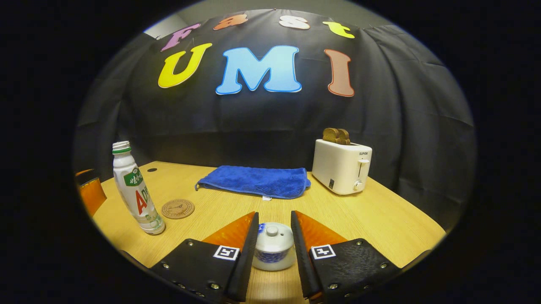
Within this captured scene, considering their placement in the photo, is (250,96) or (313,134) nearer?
(250,96)

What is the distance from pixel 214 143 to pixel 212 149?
0.032 meters

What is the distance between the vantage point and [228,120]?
503 mm

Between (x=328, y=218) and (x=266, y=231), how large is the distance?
0.610 ft

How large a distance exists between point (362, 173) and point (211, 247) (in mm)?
387

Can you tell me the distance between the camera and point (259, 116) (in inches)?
19.82

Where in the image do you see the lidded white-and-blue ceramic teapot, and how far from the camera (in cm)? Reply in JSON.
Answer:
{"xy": [273, 247], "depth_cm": 9.8}

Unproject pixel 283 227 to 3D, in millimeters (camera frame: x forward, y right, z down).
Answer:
(124, 13, 86)

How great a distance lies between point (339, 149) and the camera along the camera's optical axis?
331 millimetres

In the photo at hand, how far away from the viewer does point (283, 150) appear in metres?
0.546

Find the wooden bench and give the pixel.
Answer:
(380, 219)

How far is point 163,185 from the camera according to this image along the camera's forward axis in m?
0.344

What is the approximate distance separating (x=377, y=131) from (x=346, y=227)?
21.75 inches

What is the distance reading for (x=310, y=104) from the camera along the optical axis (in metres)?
0.502

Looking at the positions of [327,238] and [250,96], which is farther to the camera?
[250,96]

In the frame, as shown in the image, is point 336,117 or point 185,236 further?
point 336,117

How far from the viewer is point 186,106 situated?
473mm

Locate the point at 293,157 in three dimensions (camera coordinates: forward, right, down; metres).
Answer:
(0.555, 0.094, 0.005)

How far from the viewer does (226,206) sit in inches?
11.15
